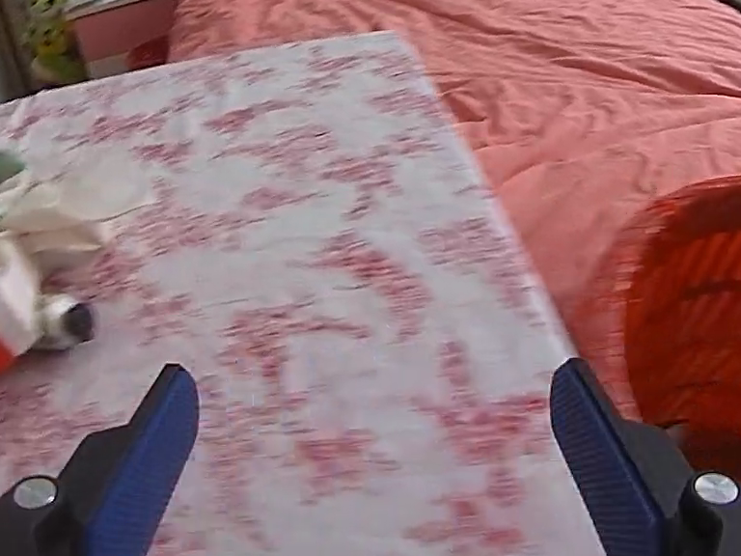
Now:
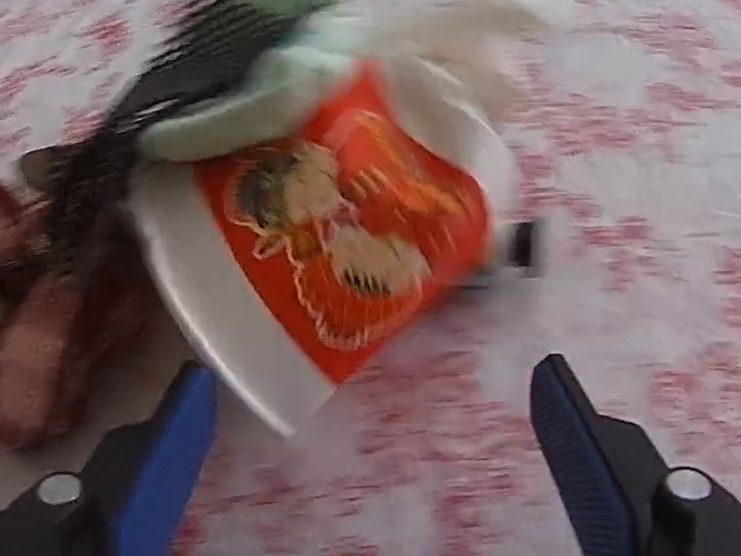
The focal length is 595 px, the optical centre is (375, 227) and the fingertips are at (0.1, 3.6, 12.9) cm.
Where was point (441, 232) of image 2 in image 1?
out of view
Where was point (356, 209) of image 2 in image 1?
out of view
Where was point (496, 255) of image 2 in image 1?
[57, 323]
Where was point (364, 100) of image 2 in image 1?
out of view
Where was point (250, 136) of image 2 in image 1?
out of view
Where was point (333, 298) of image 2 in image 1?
out of view
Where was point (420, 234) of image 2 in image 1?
out of view
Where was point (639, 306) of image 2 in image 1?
[160, 353]
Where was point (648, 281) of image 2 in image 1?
[173, 337]
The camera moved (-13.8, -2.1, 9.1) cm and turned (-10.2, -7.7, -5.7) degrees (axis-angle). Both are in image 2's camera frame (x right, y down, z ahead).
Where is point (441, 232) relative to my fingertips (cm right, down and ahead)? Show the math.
Same point in image 1: out of view, so can't triangulate
Estimated depth ~ 12.8 cm
Right of the camera = (x - centre x) * depth / focal length = (441 - 375) * 12.8 / 595 = 1.4 cm
Down from the camera = (y - centre y) * depth / focal length = (232 - 227) * 12.8 / 595 = 0.1 cm
Offset = (right, down, depth) - fingertips = (1.4, 0.1, 12.8) - (0.1, 3.6, 12.9) = (1.3, -3.5, -0.1) cm
Between the fingers? no
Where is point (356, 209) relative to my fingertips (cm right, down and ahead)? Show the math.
Same point in image 1: out of view, so can't triangulate
Estimated depth ~ 12.5 cm
Right of the camera = (x - centre x) * depth / focal length = (356 - 375) * 12.5 / 595 = -0.4 cm
Down from the camera = (y - centre y) * depth / focal length = (209 - 227) * 12.5 / 595 = -0.4 cm
Offset = (right, down, depth) - fingertips = (-0.4, -0.4, 12.5) - (0.1, 3.6, 12.9) = (-0.5, -4.0, -0.4) cm
Between the fingers? no
